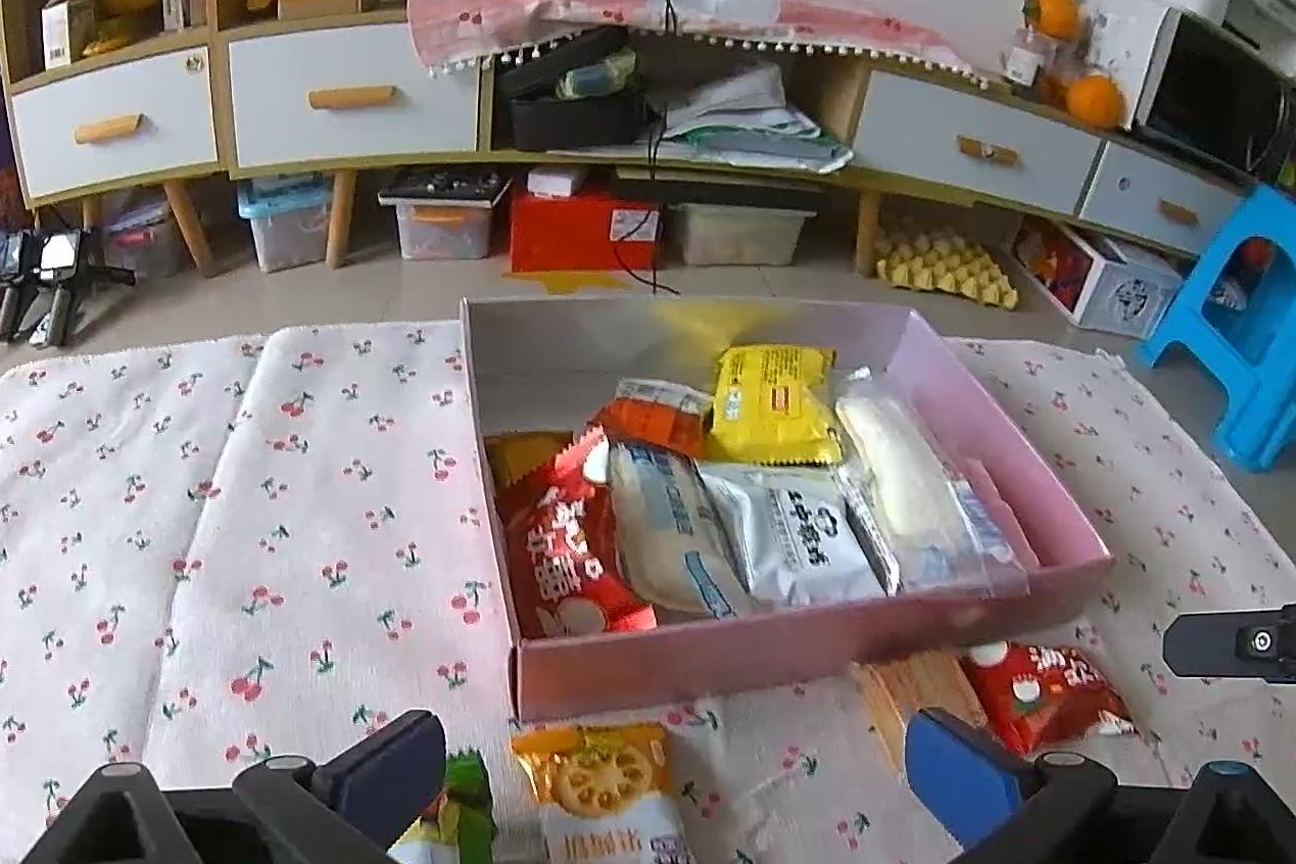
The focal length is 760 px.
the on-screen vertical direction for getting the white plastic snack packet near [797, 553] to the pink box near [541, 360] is up
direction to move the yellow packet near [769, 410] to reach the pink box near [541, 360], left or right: left
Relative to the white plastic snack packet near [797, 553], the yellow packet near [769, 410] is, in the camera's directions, 0 centimeters to the left, 6 centimeters up and 5 centimeters forward.
